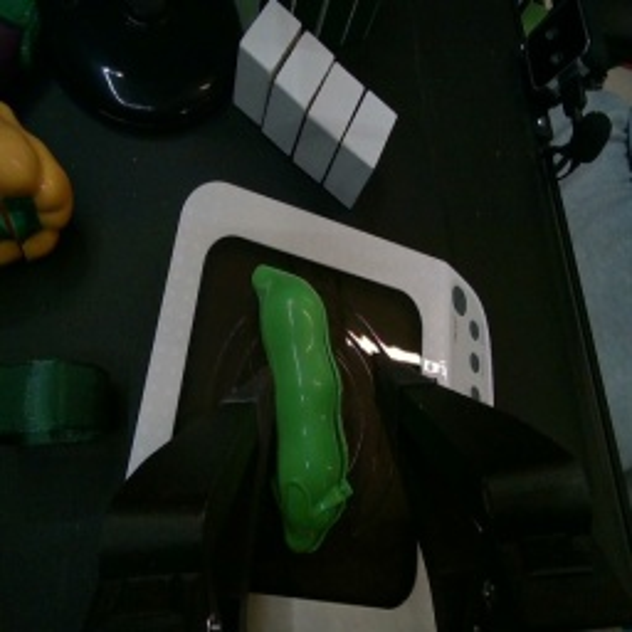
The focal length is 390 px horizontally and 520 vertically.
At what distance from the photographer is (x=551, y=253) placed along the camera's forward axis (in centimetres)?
31.4

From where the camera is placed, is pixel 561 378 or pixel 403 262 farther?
pixel 561 378

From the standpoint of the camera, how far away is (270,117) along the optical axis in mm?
230

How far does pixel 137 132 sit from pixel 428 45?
23.8 centimetres

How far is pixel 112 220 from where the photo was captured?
0.651 feet

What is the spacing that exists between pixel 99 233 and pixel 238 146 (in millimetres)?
86

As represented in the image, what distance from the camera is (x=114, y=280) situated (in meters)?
0.192

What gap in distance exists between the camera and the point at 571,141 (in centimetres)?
34.5

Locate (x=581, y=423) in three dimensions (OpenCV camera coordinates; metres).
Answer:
(0.197, 0.059, 0.286)

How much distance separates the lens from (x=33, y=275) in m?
0.181

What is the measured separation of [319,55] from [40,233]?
162 millimetres

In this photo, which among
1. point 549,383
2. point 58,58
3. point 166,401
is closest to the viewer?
point 166,401

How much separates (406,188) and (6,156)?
22.6 cm

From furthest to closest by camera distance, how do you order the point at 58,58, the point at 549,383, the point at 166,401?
the point at 549,383 > the point at 58,58 > the point at 166,401

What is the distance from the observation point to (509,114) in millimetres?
333

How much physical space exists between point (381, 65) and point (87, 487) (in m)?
0.284

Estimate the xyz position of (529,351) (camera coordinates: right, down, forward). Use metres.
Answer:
(0.156, 0.018, 0.282)

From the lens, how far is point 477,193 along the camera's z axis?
299mm

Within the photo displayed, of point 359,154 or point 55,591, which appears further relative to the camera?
point 359,154

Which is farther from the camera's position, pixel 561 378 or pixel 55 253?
pixel 561 378

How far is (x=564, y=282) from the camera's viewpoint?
1.028ft

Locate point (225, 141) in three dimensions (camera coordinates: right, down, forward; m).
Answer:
(-0.054, -0.079, 0.230)

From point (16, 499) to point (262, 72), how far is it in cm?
19.5
